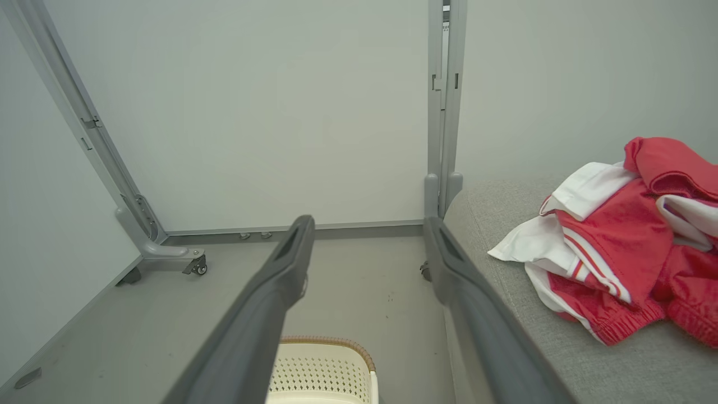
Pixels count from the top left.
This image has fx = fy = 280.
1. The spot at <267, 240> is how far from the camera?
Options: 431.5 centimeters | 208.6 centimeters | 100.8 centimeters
100.8 centimeters
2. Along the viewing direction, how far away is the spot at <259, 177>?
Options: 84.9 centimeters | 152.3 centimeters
84.9 centimeters
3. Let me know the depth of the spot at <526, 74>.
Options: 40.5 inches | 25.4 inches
25.4 inches
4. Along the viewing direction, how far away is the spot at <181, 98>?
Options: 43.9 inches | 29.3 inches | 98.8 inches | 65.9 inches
29.3 inches
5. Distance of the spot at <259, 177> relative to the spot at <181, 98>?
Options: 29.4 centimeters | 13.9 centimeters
29.4 centimeters
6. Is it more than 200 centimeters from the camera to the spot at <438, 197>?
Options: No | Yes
No
